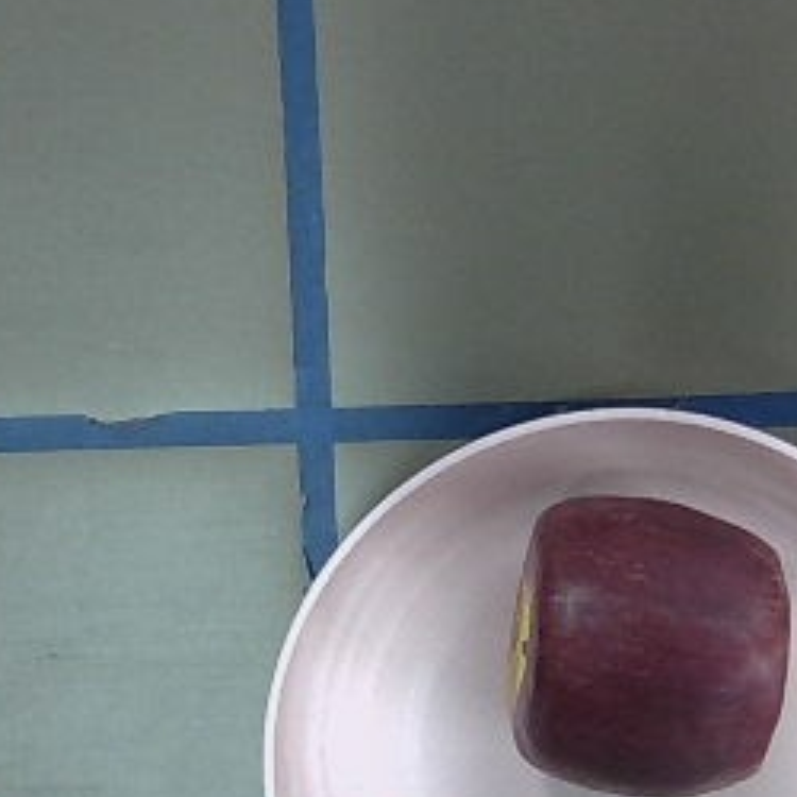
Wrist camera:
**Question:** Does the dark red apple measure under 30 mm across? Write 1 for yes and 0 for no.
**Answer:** 0

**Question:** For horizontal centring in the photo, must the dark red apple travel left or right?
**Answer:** left

